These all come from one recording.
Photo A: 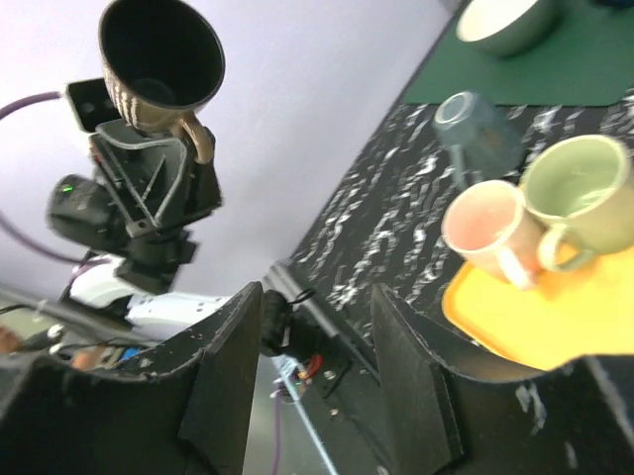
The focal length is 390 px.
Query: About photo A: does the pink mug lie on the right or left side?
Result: Right.
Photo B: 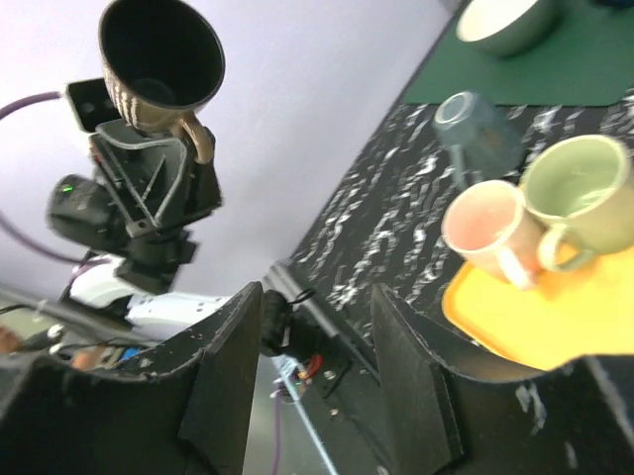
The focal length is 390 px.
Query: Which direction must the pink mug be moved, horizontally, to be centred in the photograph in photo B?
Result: Left.
